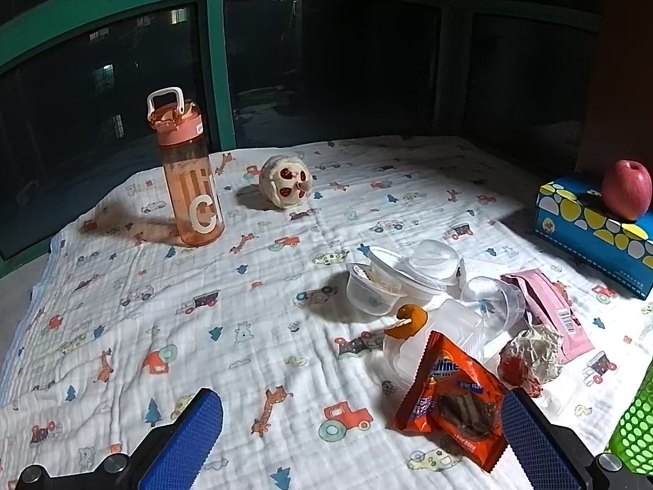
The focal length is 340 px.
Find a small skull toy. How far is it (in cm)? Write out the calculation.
Position in the image: (286, 179)
Edges: (268, 201), (302, 160)
Apparent size = sqrt((302 - 268)**2 + (201 - 160)**2) = 53 px
True size ~ 8.5 cm
Depth = focal length * true size / apparent size = 340 * 8.5 / 53 = 54.5 cm
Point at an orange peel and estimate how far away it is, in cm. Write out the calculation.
Position in the image: (407, 319)
Edges: (397, 339), (419, 306)
Apparent size = sqrt((419 - 397)**2 + (339 - 306)**2) = 40 px
True size ~ 3.6 cm
Depth = focal length * true size / apparent size = 340 * 3.6 / 40 = 30.6 cm
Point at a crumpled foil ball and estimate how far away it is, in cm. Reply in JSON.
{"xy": [535, 350], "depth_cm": 23.7}
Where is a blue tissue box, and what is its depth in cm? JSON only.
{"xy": [604, 232], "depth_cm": 38.2}
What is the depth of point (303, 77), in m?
0.63
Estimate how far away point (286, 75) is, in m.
0.61
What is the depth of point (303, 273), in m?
0.42
